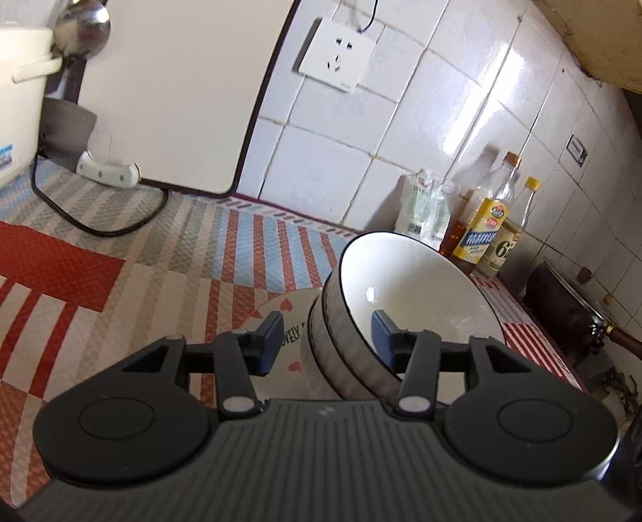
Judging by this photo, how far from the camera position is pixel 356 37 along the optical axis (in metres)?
0.346

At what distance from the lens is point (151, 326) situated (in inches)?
8.01

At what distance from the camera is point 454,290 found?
7.43 inches

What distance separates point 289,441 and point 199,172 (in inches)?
15.28

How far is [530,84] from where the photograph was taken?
425 millimetres

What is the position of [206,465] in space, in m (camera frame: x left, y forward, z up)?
(0.021, 0.041, -0.040)

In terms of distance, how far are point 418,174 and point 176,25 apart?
0.449m

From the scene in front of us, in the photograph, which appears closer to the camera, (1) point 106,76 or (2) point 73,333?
(2) point 73,333

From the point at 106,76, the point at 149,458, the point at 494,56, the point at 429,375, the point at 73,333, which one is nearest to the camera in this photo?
the point at 149,458

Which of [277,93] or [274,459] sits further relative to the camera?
[277,93]

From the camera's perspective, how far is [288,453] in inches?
1.81

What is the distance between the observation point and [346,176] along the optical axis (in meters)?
0.479

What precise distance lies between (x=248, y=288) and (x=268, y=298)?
0.074 ft

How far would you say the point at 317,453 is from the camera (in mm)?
46

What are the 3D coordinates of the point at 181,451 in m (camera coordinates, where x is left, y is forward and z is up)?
(0.027, 0.043, -0.039)

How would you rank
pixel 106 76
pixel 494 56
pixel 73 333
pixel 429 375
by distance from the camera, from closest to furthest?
1. pixel 429 375
2. pixel 73 333
3. pixel 106 76
4. pixel 494 56

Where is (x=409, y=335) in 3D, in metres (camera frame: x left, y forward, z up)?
(-0.031, 0.104, -0.032)

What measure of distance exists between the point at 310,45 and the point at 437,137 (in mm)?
260

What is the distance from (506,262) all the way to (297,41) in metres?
0.704

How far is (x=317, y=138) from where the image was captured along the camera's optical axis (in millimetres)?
432

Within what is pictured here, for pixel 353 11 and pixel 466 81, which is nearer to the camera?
pixel 353 11

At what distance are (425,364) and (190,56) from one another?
402mm

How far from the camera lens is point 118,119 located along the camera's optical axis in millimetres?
304
